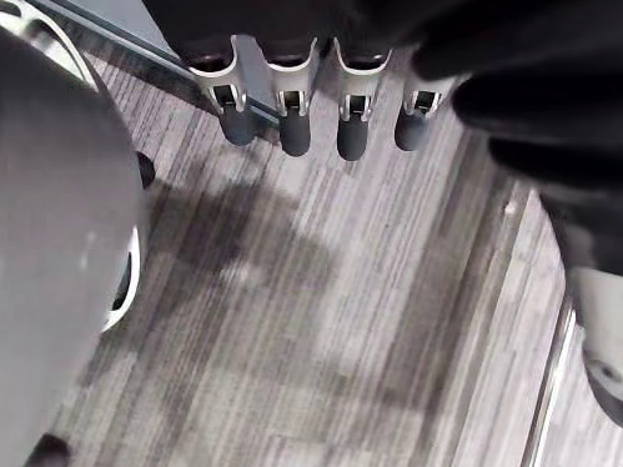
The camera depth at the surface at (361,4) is 6.6 centimeters.
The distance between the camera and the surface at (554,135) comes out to 6.3 centimeters.
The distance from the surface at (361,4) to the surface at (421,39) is 1.2 centimeters.
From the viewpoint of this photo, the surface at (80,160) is 12.4 centimeters away.
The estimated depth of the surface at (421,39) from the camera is 6.7 centimeters.
